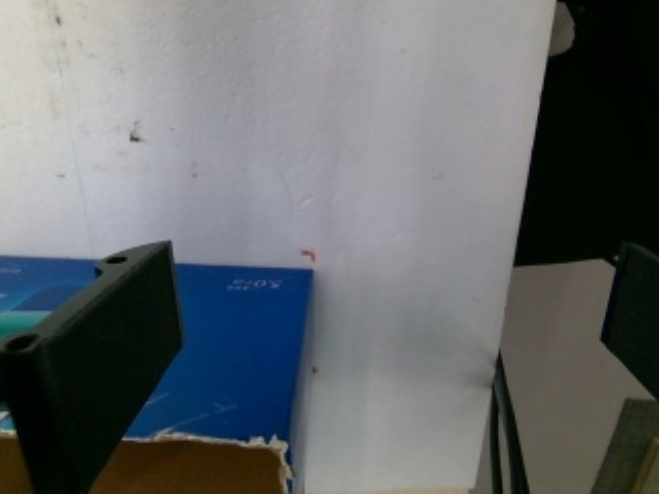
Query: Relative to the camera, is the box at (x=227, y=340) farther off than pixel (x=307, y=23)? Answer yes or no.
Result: No.
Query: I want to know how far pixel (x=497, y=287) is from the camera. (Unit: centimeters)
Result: About 31.4 cm from the camera.
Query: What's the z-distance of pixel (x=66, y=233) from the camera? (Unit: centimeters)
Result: Looks like 30.7 cm.
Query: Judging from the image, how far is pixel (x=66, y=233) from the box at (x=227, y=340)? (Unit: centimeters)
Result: Best guess: 15.9 cm.
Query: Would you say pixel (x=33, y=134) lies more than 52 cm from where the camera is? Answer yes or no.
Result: No.
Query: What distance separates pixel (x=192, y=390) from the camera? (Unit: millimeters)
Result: Estimated at 191 mm.
